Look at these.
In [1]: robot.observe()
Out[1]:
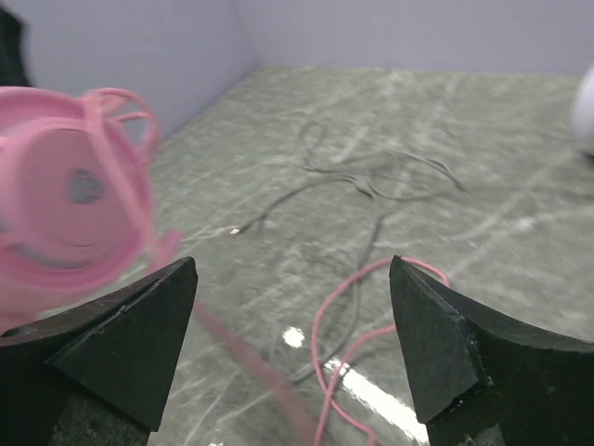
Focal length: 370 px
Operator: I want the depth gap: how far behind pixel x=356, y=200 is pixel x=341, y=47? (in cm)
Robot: 26.4
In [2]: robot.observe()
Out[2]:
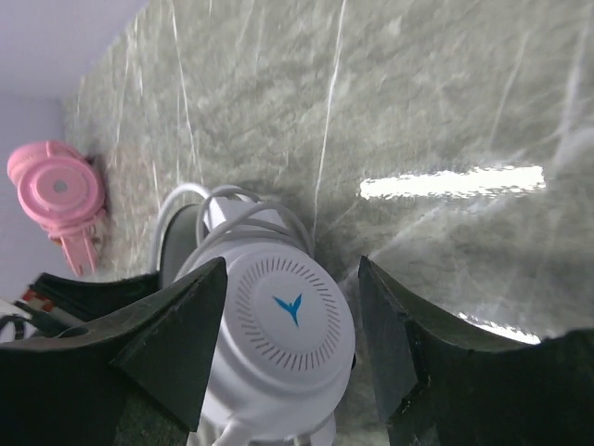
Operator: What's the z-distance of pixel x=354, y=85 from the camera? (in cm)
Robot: 19.7
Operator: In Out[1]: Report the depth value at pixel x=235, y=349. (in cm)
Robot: 38.5
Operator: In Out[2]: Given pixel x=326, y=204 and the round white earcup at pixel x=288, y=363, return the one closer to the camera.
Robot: round white earcup at pixel x=288, y=363
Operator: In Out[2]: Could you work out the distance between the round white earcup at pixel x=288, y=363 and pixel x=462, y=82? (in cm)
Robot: 14.1
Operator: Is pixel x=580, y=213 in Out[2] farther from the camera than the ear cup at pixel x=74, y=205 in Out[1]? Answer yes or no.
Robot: No.
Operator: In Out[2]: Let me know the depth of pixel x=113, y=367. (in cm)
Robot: 6.3
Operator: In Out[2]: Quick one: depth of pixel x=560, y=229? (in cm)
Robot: 13.4
